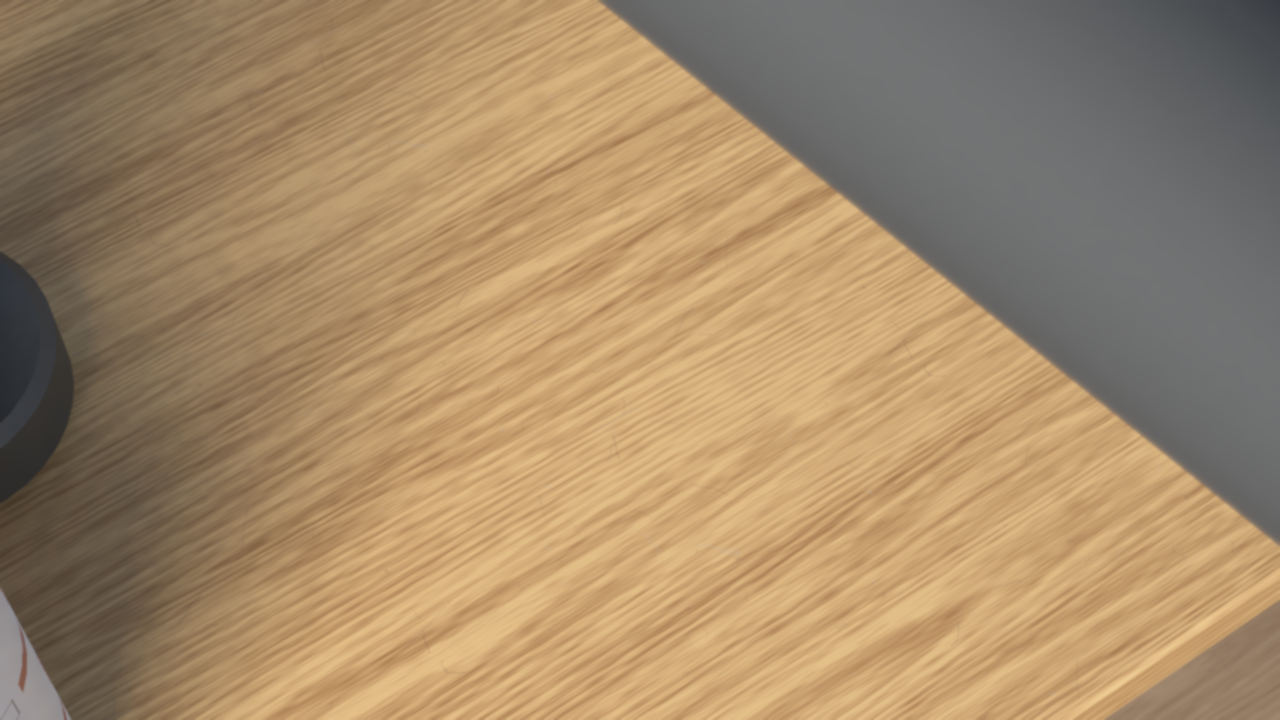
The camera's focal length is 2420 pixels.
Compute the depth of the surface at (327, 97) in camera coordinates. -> 0.811 m from the camera.
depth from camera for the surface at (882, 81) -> 0.269 m from the camera.
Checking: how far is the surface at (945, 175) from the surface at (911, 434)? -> It comes to 0.482 m.
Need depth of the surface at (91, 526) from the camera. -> The surface at (91, 526) sits about 0.732 m away.
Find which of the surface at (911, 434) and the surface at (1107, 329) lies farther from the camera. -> The farther one is the surface at (911, 434).
